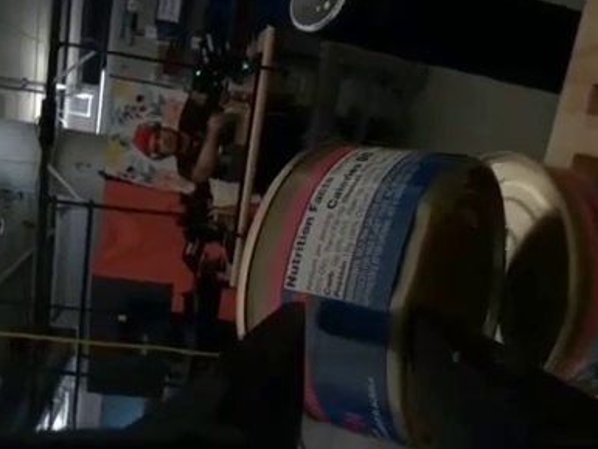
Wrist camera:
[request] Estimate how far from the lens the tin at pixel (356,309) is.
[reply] 10.5 centimetres, roughly.
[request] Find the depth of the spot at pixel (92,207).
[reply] Depth: 308.8 centimetres.
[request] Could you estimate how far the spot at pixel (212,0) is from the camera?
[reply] The camera is 295.9 centimetres from the spot at pixel (212,0).
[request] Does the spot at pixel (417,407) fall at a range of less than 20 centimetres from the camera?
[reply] yes
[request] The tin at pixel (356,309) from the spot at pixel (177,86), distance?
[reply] Approximately 318.1 centimetres.
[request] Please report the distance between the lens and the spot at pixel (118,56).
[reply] Somewhere near 325.7 centimetres.
